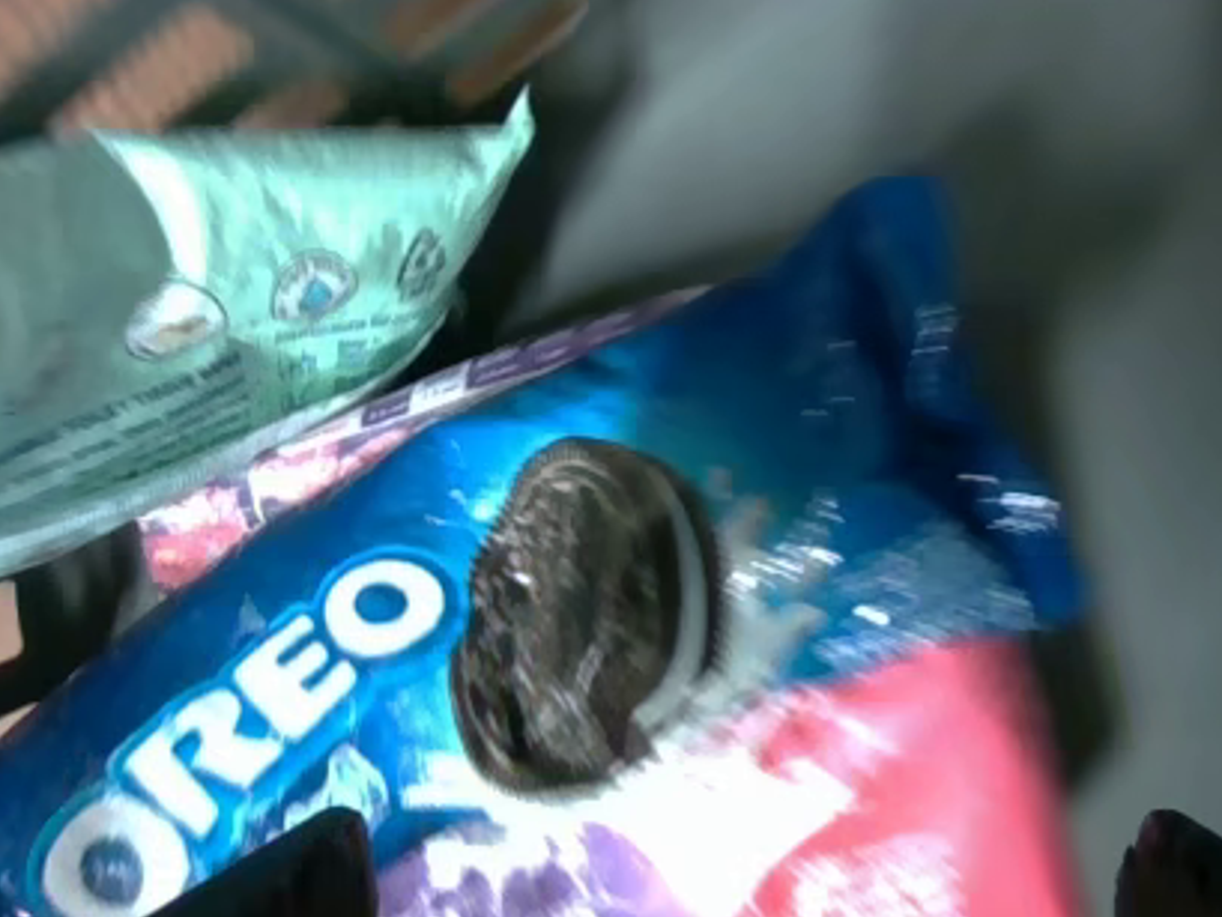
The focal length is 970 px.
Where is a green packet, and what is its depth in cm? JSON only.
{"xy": [97, 312], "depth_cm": 11.8}
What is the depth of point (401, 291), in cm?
15.0
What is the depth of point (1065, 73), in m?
0.180
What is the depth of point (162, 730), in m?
0.142
